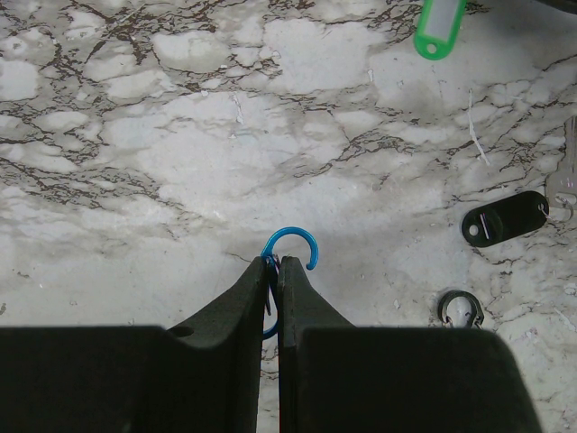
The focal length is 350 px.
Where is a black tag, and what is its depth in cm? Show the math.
Location: (505, 216)
Endpoints: (463, 234), (548, 204)
Apparent size = √((548 - 463)² + (234 - 204)²) = 90 px
Physical size ≈ 5.0 cm
Depth = focal length × physical size / apparent size = 350 × 5.0 / 90 = 19.4 cm
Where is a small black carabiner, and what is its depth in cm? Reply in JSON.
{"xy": [461, 310], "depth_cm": 18.9}
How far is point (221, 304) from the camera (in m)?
0.09
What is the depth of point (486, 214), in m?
0.19
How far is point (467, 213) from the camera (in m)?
0.19
